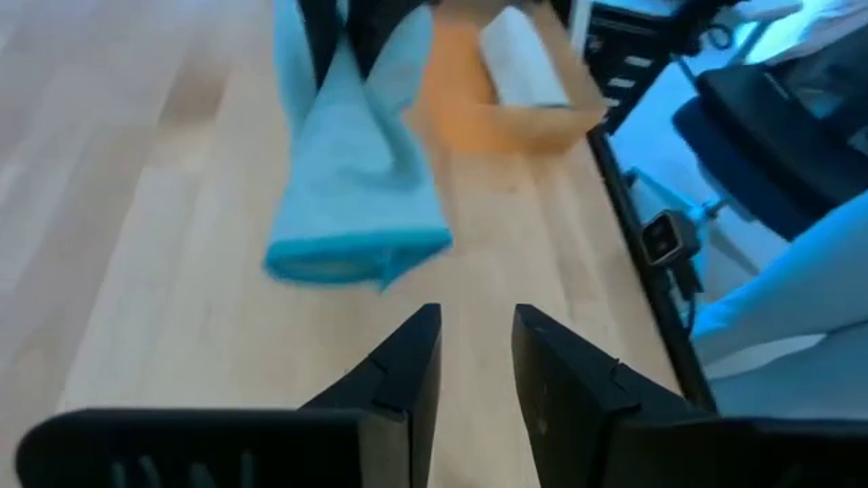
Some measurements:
left or right to line up w/ the towel near (351, 176)?
left
Give the along-axis distance from the fingertip plane to the towel near (351, 176). (Unit: cm) A rough figure will do. Just the number.
11
up/down in my cam frame to face the towel near (351, 176)
up
